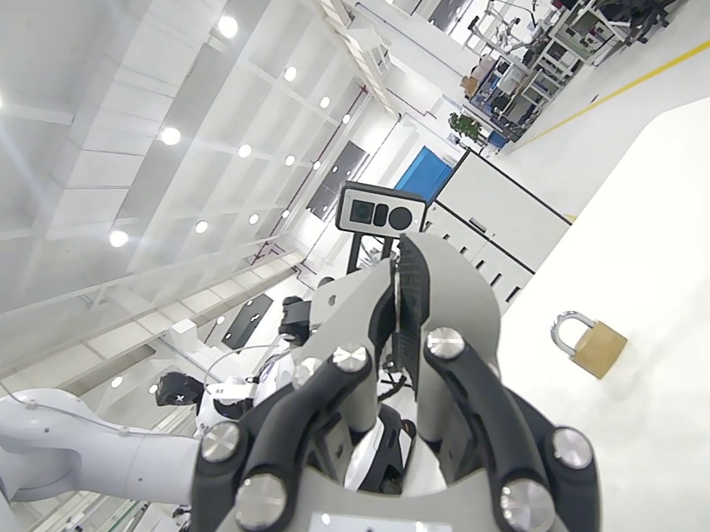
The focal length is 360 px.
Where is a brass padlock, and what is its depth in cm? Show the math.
Position in the image: (599, 347)
Edge pixels: (571, 360), (598, 321)
Size in pixels = sqrt((598 - 571)^2 + (360 - 321)^2) = 47 px
True size ≈ 4.2 cm
Depth = focal length * true size / size in pixels = 360 * 4.2 / 47 = 32.2 cm
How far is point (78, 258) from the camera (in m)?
3.920
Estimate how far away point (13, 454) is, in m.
0.392
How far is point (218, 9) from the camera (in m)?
3.419
